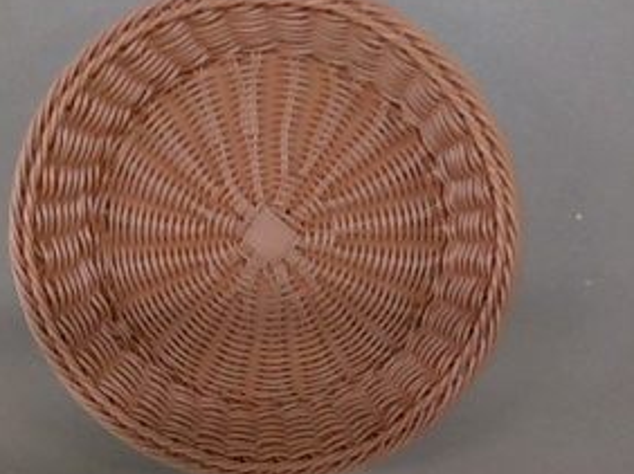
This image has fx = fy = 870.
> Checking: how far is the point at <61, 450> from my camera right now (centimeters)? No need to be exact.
57 centimeters.
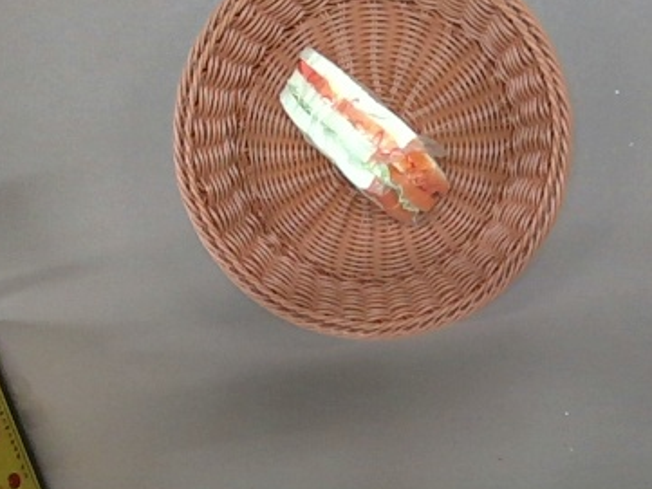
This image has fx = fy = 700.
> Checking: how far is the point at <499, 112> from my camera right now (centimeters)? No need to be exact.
55 centimeters.
